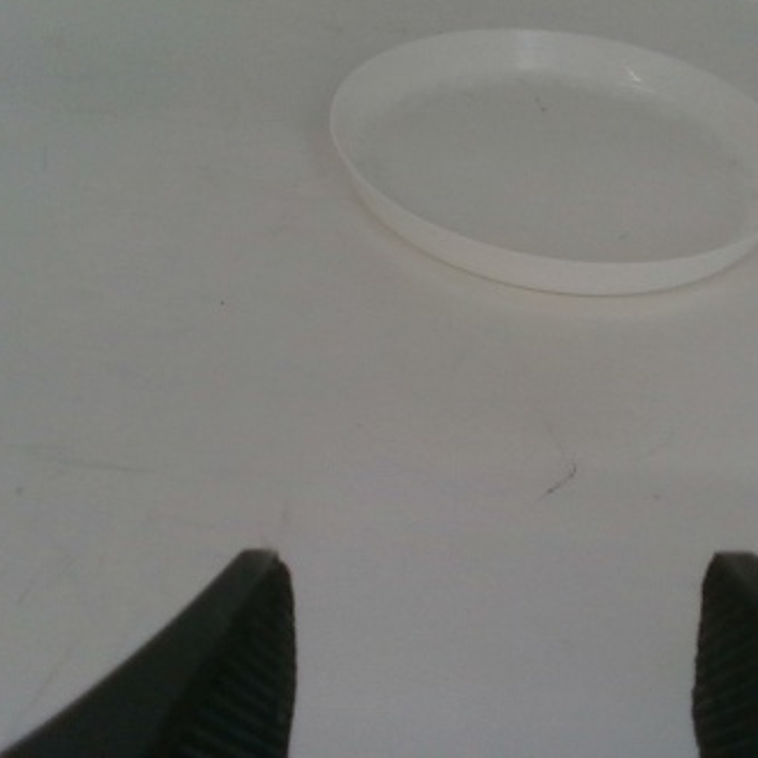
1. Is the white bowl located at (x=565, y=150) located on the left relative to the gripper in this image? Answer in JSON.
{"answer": false}
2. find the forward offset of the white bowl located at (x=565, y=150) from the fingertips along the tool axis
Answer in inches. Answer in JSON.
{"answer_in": 13.7}
